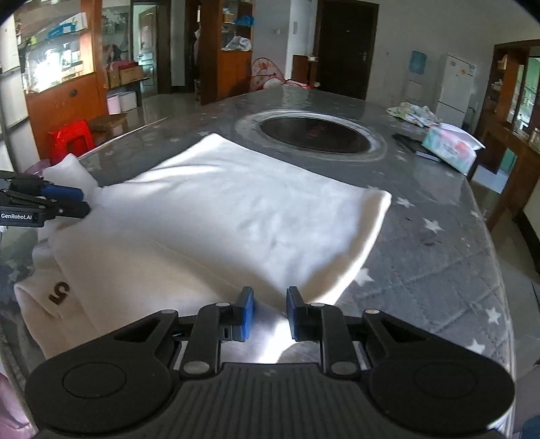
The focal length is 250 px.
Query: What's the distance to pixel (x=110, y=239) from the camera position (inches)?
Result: 8.0 inches
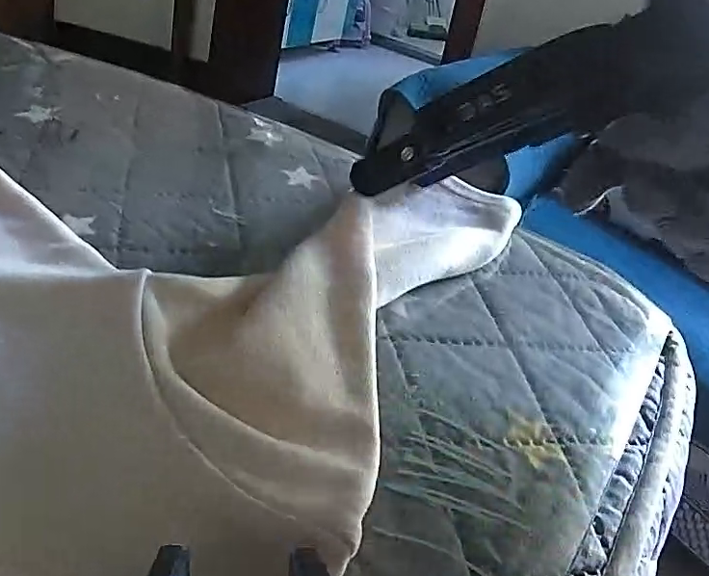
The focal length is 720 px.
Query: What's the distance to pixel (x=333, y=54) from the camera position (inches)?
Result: 128.4 inches
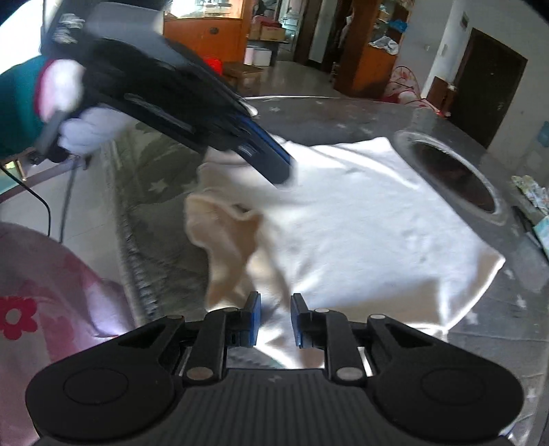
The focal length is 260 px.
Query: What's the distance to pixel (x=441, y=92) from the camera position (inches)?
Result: 108.3 inches
